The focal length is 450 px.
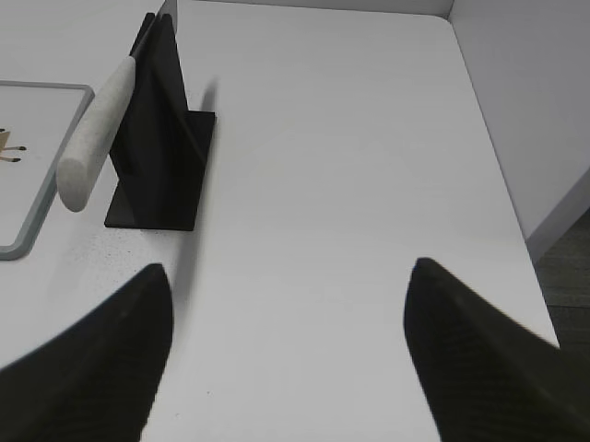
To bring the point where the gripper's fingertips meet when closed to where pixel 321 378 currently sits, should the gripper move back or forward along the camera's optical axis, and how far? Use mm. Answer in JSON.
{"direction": "forward", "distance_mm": 210}

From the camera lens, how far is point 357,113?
50.7 centimetres

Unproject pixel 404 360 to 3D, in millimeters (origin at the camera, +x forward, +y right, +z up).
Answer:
(342, 81, -118)

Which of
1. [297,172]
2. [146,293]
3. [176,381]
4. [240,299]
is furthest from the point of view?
[297,172]

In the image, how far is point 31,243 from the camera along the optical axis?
1.272ft

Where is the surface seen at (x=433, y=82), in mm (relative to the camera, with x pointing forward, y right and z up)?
(547, 165, 147)

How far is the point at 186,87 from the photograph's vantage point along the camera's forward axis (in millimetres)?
519

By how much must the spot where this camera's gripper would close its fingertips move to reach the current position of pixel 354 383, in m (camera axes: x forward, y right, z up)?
(0.209, 0.043, -0.105)

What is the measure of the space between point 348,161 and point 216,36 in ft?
0.854

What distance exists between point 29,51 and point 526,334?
2.023ft

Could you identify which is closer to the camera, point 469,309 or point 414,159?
point 469,309

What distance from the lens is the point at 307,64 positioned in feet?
1.822

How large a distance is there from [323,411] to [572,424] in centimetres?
28.7

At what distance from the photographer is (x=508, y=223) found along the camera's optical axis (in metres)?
0.426

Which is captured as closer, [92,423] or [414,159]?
[92,423]

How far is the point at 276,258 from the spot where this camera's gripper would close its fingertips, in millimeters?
270

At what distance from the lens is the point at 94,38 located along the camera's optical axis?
0.564 metres

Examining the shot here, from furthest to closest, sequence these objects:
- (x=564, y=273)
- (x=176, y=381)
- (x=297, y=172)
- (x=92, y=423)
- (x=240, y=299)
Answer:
(x=564, y=273) → (x=297, y=172) → (x=240, y=299) → (x=176, y=381) → (x=92, y=423)

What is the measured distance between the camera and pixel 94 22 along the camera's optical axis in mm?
583

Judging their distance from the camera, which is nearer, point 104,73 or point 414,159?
point 414,159

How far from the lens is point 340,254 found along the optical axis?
1.296 feet

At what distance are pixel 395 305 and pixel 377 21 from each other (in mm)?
419

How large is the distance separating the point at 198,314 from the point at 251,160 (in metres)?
0.168

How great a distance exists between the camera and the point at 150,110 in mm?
357

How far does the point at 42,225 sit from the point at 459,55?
51.2 cm

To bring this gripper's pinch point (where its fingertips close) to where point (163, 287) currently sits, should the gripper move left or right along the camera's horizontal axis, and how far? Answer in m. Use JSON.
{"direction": "left", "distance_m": 0.031}

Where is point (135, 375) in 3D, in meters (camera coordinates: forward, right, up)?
(0.094, -0.034, -0.035)
